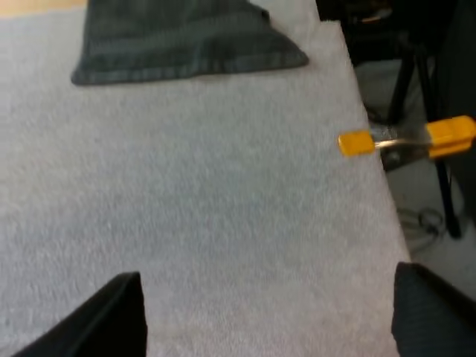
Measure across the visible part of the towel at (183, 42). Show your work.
Physical size ~ 25.4 cm
Endpoints: (83, 42), (294, 42)
Size in pixels = 294 - 83 = 211 px
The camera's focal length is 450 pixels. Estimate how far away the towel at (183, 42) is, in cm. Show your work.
Distance = focal length * physical size / size in pixels = 450 * 25.4 / 211 = 54.2 cm
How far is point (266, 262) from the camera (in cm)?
40.9
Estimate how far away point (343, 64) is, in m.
0.52
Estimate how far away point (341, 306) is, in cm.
38.4
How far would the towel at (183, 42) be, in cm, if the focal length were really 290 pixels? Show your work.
Distance = focal length * physical size / size in pixels = 290 * 25.4 / 211 = 34.9 cm
